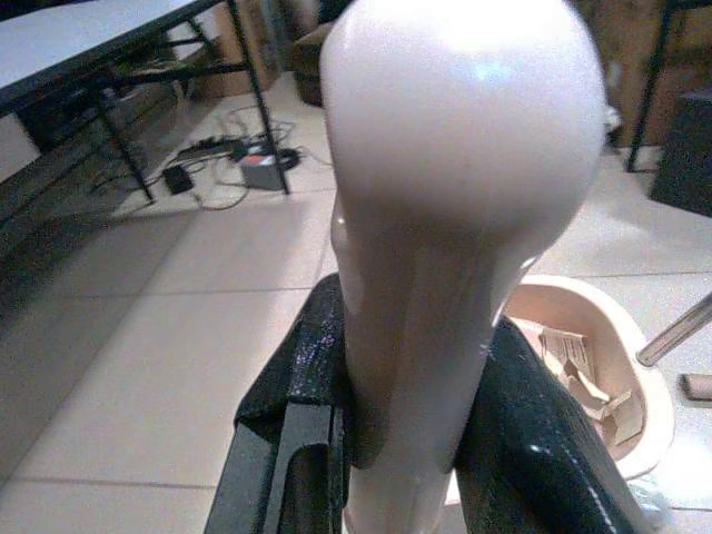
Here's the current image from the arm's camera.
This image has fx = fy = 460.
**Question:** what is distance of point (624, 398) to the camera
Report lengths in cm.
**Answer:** Estimated at 47.3 cm.

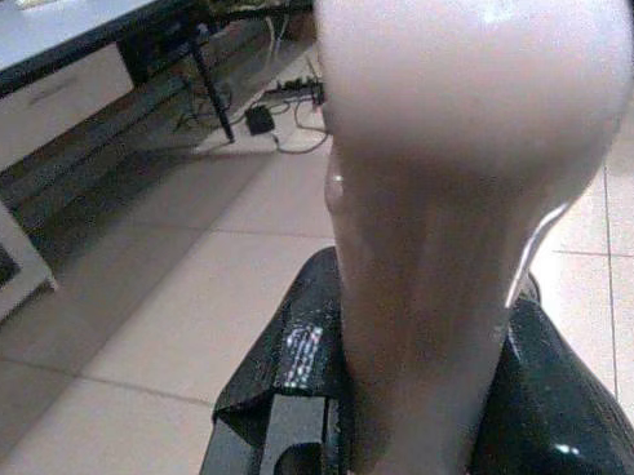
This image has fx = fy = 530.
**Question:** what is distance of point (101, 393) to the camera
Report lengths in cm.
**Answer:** Estimated at 109.2 cm.

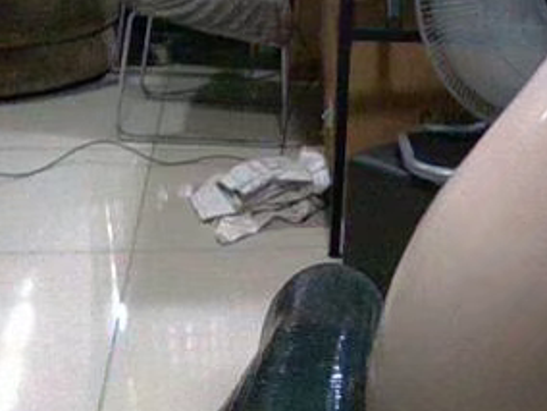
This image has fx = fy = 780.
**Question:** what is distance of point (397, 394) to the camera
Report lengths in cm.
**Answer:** Estimated at 6.1 cm.

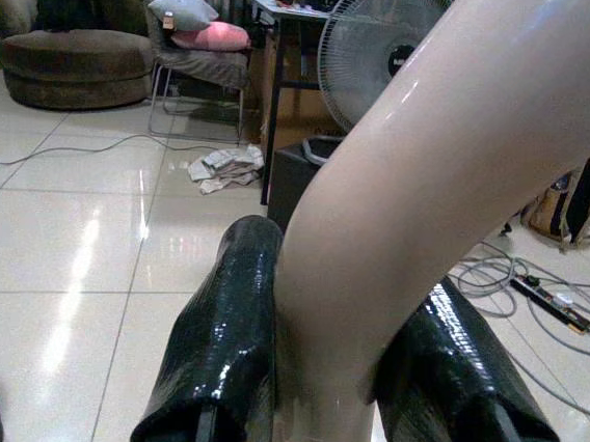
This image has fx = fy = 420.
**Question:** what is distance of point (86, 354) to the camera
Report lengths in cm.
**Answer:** Estimated at 92.8 cm.

